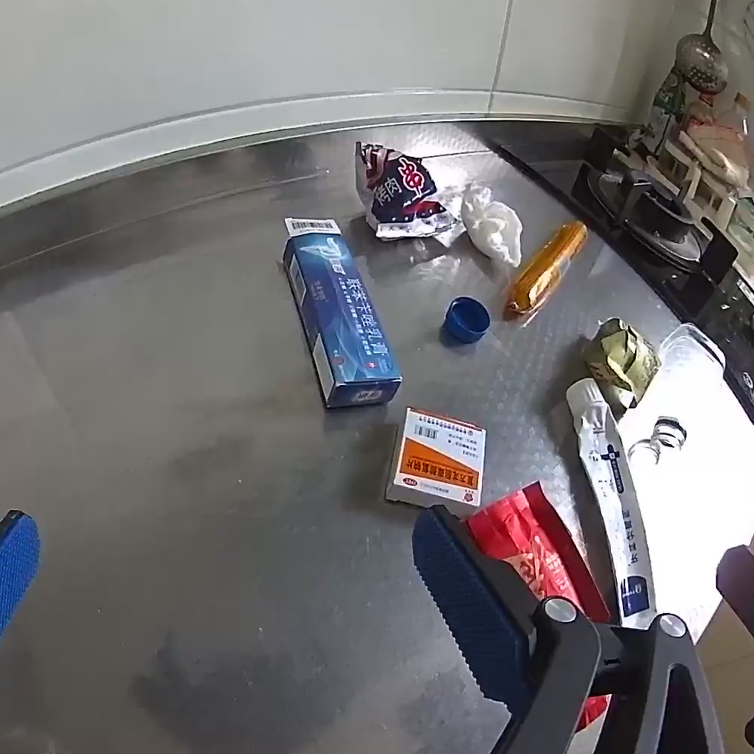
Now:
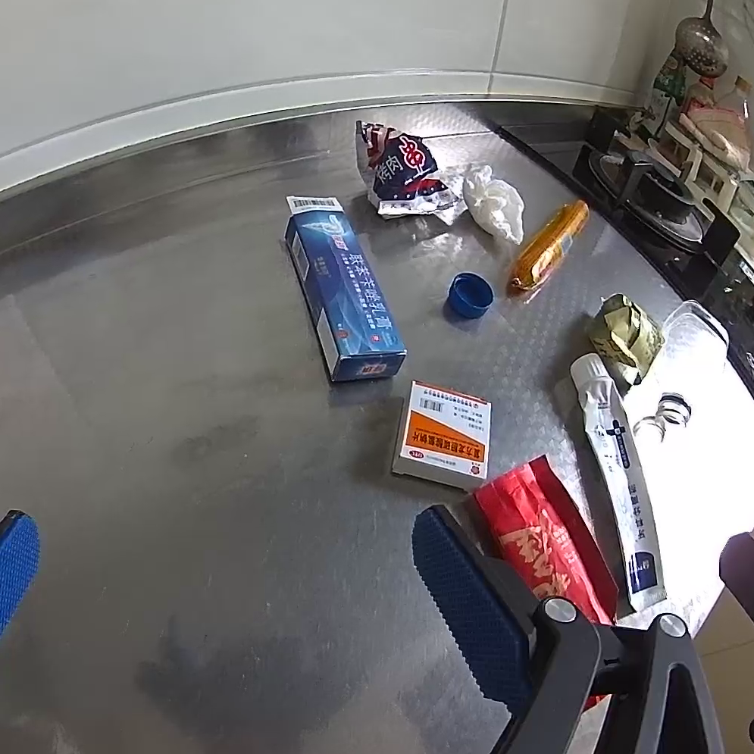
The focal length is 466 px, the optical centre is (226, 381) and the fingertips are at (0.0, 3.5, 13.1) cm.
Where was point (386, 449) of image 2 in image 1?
[381, 473]
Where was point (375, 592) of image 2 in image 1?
[366, 617]
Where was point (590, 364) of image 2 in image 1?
[586, 389]
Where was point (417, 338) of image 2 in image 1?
[413, 363]
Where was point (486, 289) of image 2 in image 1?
[483, 312]
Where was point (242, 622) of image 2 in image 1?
[236, 641]
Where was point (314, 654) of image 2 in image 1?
[306, 676]
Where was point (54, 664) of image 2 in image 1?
[48, 679]
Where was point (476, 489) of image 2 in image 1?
[469, 516]
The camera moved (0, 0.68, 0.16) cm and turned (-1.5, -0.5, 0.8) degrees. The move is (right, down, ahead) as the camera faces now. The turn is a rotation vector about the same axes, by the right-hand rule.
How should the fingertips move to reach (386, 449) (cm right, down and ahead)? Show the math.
Match in image 1: (381, 473)
Lens distortion: too large to triangulate
Depth by eye ≈ 24.2 cm
Right of the camera ≈ 8.8 cm
Down from the camera ≈ 3.7 cm
Offset = (right, down, depth) - fingertips = (8.8, 3.7, 24.2) - (0.0, 3.5, 13.1) = (8.8, 0.2, 11.1) cm
Would closing now pinch that exact spot? no
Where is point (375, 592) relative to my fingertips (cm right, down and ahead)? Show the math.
Match in image 1: (366, 617)
Lens distortion: too large to triangulate
Depth by eye ≈ 20.0 cm
Right of the camera ≈ 7.2 cm
Down from the camera ≈ 10.2 cm
Offset = (right, down, depth) - fingertips = (7.2, 10.2, 20.0) - (0.0, 3.5, 13.1) = (7.2, 6.7, 6.9) cm
Would closing now pinch that exact spot? no
